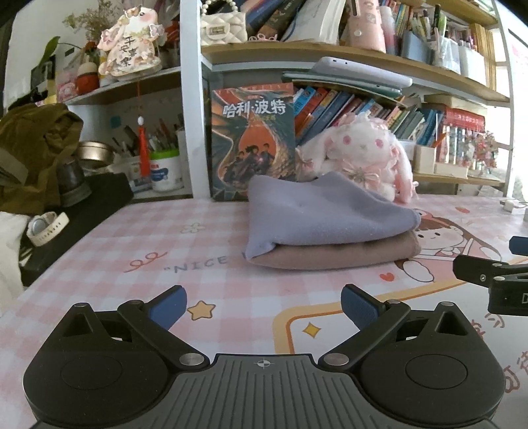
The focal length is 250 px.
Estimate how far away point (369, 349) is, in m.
0.061
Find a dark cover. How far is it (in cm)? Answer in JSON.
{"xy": [252, 141], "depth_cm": 44.5}
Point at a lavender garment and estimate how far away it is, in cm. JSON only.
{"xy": [316, 215], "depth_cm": 25.6}
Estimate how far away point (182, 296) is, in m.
0.120
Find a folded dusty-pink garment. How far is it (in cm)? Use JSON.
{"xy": [330, 255], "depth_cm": 24.3}
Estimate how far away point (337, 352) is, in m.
0.062
